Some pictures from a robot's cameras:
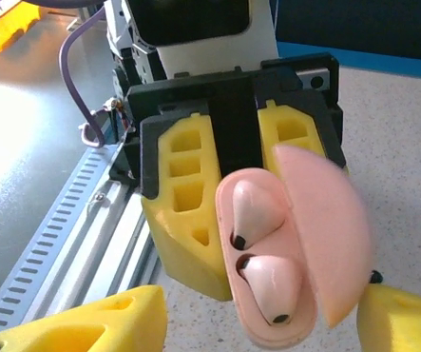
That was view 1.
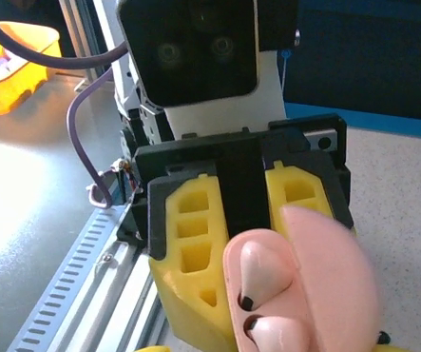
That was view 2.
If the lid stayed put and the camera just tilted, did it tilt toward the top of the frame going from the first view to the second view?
Yes.
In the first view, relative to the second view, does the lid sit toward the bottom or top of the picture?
Top.
